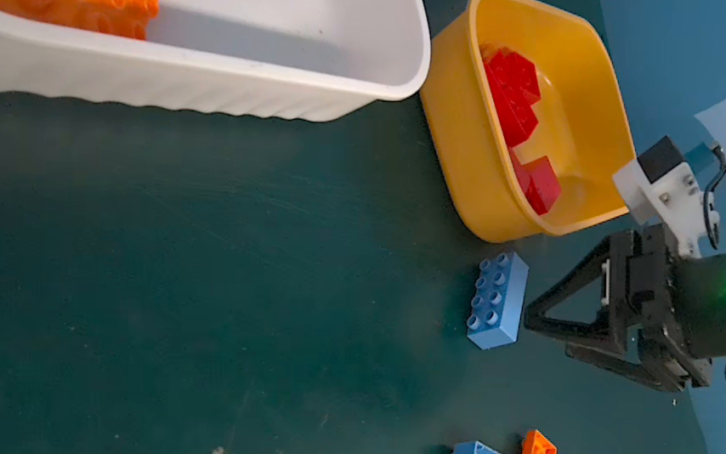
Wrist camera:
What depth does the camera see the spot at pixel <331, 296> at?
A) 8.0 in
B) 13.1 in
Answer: B) 13.1 in
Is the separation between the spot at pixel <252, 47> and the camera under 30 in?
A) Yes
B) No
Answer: A) Yes
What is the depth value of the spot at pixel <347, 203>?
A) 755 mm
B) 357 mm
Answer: B) 357 mm
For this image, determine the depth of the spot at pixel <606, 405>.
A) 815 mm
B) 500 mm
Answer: B) 500 mm
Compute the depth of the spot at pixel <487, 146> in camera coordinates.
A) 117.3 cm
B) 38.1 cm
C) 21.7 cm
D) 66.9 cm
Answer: B) 38.1 cm
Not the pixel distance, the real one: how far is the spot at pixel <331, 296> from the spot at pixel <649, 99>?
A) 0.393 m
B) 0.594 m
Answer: B) 0.594 m
